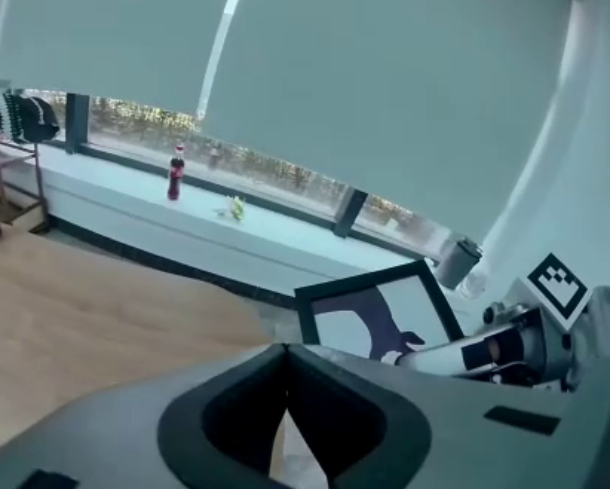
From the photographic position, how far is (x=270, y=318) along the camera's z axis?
1106 mm

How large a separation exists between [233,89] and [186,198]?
56.7 centimetres

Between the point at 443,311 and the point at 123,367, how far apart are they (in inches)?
19.92

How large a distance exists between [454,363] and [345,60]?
3.638ft

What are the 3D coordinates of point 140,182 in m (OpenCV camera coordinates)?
(-0.854, -0.325, 0.965)

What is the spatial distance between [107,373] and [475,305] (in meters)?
1.931

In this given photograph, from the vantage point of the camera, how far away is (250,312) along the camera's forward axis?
53.7 cm

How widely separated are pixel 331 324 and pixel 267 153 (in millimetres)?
955

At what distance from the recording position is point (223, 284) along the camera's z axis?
113.5 centimetres

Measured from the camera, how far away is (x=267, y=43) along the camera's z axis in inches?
29.54

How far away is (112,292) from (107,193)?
74.2 centimetres

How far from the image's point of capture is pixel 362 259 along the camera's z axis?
1.196 meters

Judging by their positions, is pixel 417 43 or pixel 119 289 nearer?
pixel 119 289

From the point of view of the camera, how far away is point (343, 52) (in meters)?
0.791

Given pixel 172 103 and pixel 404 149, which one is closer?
pixel 172 103

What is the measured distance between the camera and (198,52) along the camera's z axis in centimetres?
73.5

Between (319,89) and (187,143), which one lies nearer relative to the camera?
(319,89)

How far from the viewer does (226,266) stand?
1080 millimetres

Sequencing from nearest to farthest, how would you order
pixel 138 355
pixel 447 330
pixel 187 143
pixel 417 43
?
pixel 447 330, pixel 138 355, pixel 417 43, pixel 187 143

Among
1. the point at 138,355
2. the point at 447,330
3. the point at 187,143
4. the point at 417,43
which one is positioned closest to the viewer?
the point at 447,330

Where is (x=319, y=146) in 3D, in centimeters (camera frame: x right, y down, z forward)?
(7.5, -45.7, 99.7)

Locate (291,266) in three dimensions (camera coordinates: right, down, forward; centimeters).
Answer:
(-6.4, 10.9, 108.3)

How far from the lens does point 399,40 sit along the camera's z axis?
76.4 cm
